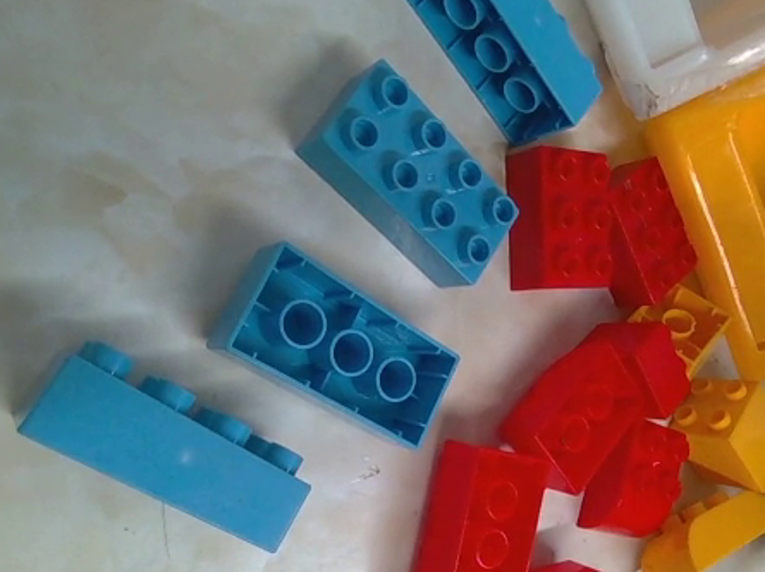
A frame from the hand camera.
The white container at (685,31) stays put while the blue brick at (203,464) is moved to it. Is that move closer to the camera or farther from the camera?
Farther.

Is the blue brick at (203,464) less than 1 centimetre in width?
No.

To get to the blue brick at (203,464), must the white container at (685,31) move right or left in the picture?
Left.

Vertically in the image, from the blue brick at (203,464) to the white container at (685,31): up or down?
Up.

